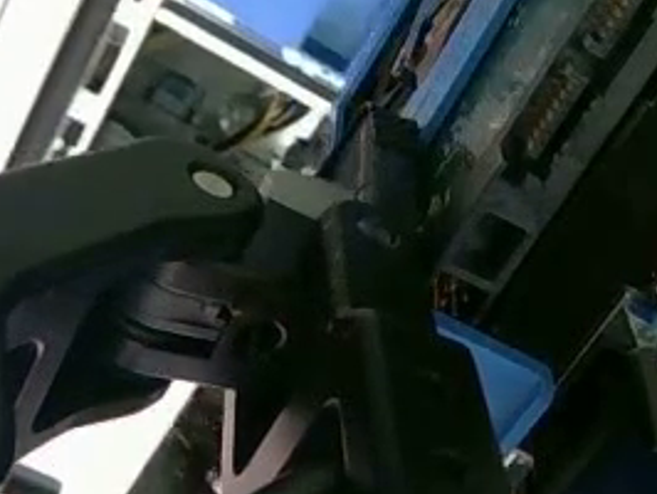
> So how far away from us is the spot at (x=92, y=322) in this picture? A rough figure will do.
That's 4 inches.
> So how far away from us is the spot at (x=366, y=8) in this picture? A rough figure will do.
That's 12 inches.
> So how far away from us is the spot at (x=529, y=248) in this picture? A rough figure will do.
That's 5 inches.
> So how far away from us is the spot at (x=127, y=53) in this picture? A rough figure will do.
That's 13 inches.
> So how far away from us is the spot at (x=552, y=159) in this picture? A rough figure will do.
That's 5 inches.
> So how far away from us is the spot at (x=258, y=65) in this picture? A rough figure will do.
That's 13 inches.
